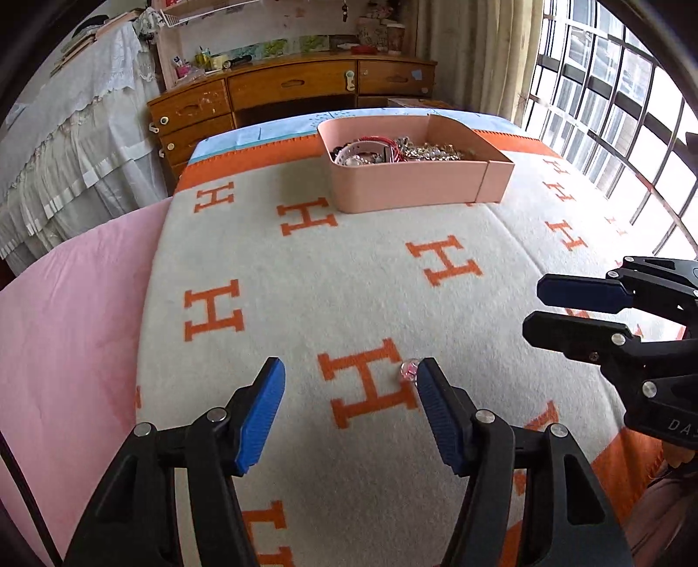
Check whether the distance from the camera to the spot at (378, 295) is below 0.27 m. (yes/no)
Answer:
yes
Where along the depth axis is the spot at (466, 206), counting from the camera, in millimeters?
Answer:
Roughly 231 mm from the viewpoint.
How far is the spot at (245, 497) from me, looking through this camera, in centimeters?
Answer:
About 10.5 cm.
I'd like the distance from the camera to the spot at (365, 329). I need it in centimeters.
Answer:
About 16.2 cm.
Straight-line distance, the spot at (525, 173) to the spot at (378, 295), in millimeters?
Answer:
Straight line: 305 mm.
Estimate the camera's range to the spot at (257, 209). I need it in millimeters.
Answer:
Depth: 231 mm.
